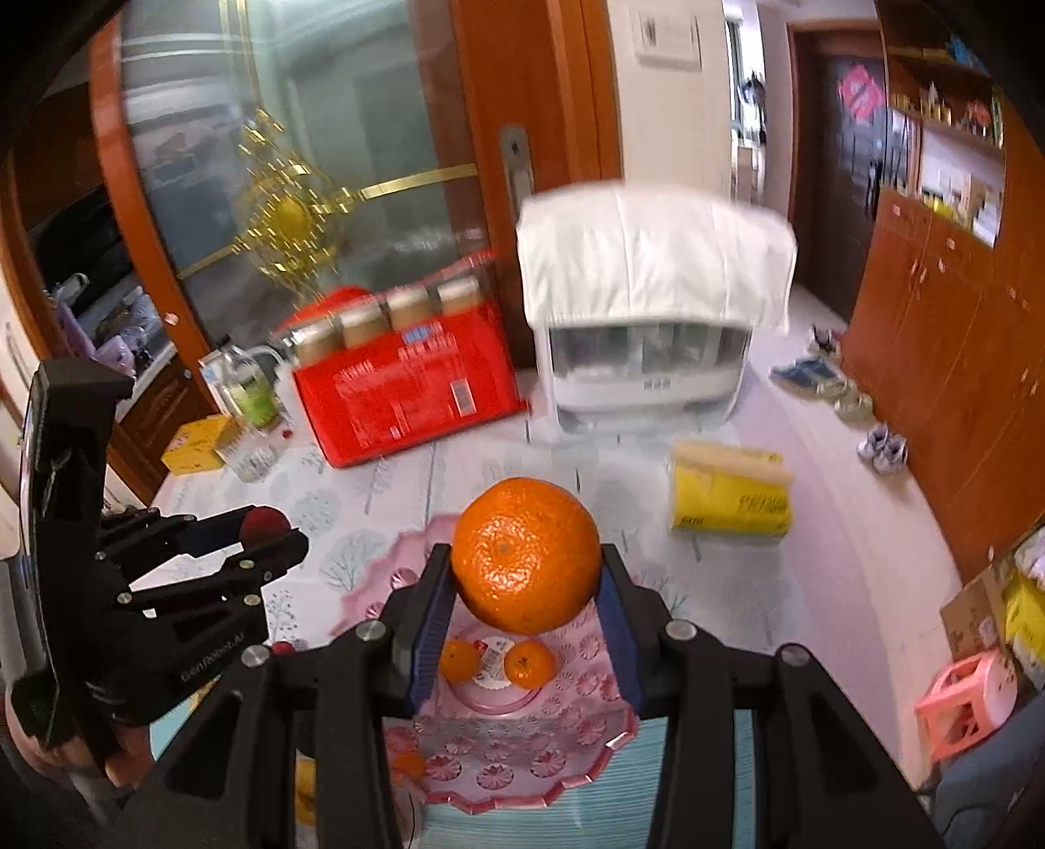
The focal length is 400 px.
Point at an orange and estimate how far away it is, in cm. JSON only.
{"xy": [524, 555], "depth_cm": 9.8}
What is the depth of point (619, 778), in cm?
24.7
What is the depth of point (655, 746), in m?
0.263
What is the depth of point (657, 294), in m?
0.335
